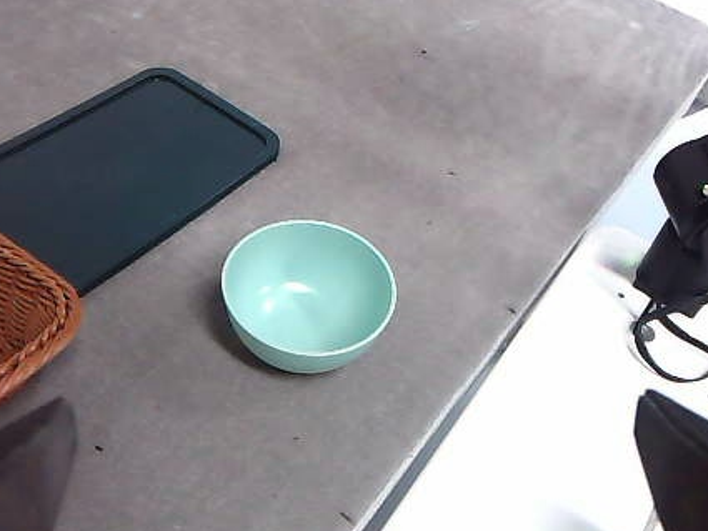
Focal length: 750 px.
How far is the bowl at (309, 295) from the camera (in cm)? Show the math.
Real span ~ 11.4 cm
Opposite edges: (309, 220), (309, 373)
Apparent span = 373 - 220 = 153 px
Depth = focal length * real span / apparent span = 750 * 11.4 / 153 = 55.9 cm
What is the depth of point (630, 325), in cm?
62.0
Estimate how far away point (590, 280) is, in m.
0.648
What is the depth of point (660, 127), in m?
0.821
